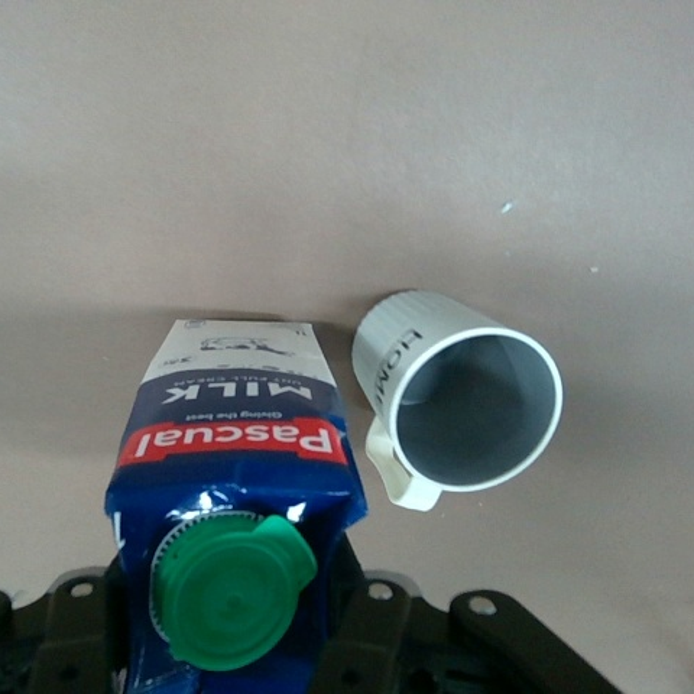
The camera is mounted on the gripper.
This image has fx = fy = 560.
Carrying the cup at x=463, y=389 to the dark blue milk carton at x=234, y=490 means a horizontal move to the left in the frame.
Left/right direction to push the cup at x=463, y=389 to the green cap at x=232, y=577: left.
Compared with the cup at x=463, y=389, the green cap at x=232, y=577 is, in distance from the camera, closer.
